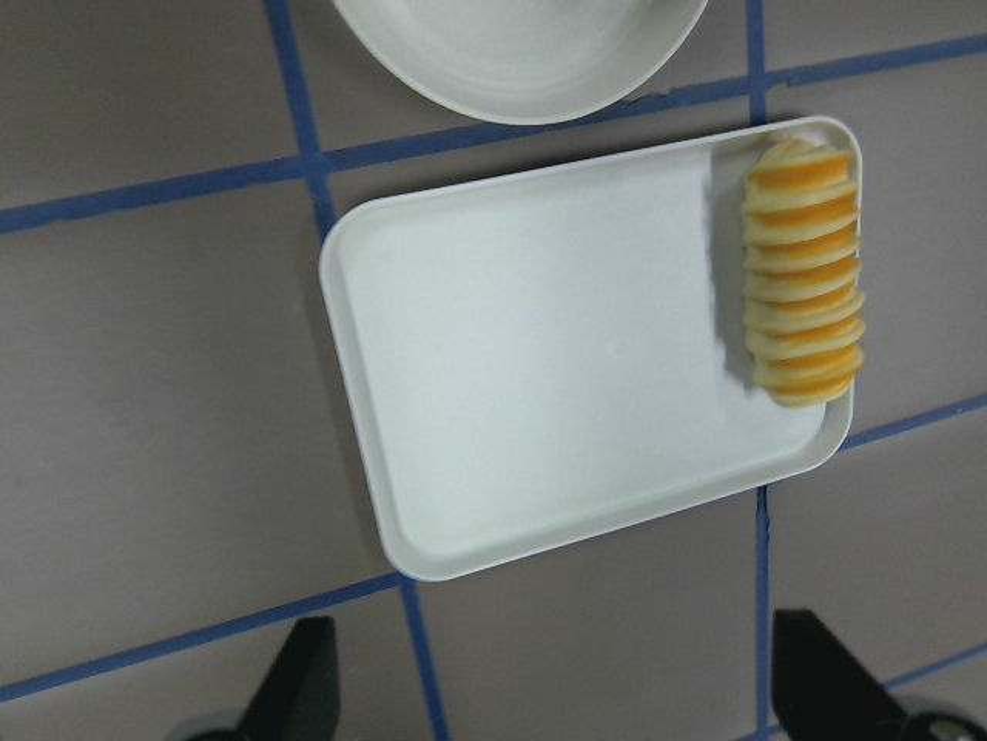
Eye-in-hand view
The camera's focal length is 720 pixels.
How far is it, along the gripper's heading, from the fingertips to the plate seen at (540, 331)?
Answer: Around 24.6 centimeters to go.
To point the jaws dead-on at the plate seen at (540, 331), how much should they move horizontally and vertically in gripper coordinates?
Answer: You'd move 1.2 centimeters to the right and 5.3 centimeters up.
